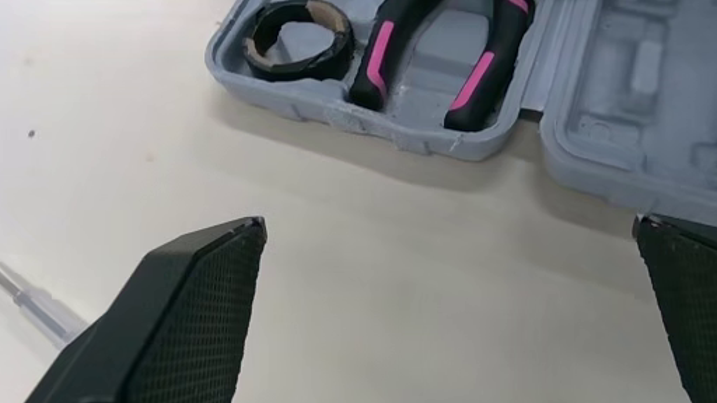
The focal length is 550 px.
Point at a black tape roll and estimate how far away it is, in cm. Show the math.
Location: (331, 65)
Opposite edges: (244, 39), (353, 39)
Span in pixels = 353 - 244 = 109 px
Real span ≈ 4.5 cm
Depth = focal length × real span / span in pixels = 550 × 4.5 / 109 = 22.7 cm
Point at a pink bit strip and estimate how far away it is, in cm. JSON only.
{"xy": [486, 58], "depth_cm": 20.4}
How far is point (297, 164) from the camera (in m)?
0.216
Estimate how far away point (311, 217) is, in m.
0.203
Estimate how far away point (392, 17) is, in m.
0.218
